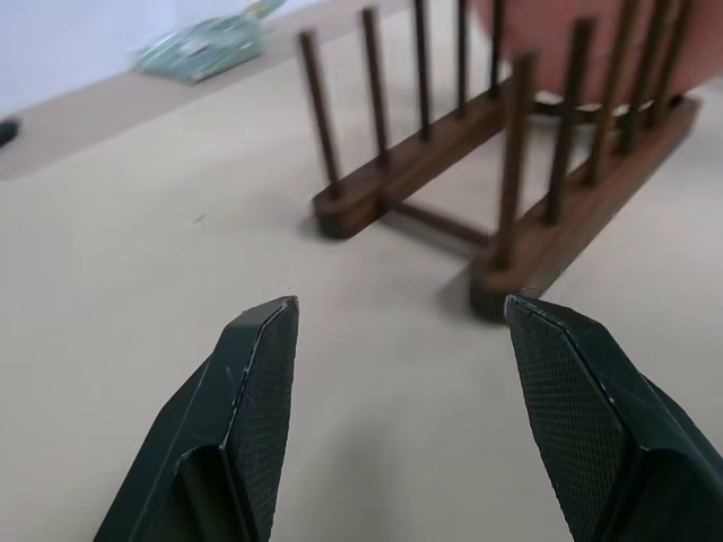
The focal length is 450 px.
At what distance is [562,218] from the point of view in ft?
0.572

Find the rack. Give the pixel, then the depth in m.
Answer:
(511,169), 0.140 m

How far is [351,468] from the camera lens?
11.9 centimetres

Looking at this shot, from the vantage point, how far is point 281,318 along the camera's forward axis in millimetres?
91

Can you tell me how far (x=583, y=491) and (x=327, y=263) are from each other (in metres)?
0.147

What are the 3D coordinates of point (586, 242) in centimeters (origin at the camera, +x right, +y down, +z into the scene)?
(9.4, -1.3, 18.5)

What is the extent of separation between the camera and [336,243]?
21.2cm

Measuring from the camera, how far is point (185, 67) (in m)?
0.438

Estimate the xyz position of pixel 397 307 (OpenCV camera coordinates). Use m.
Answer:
(0.014, 0.014, 0.176)

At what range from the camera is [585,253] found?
0.185m

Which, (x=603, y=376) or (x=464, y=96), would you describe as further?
(x=464, y=96)

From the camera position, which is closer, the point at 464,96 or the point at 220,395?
the point at 220,395

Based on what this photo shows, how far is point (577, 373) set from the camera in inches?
2.76

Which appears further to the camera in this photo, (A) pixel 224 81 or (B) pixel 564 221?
(A) pixel 224 81

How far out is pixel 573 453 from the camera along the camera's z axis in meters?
0.072

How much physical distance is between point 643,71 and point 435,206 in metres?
0.106

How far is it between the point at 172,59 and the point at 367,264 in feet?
1.286

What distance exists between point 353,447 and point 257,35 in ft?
1.474
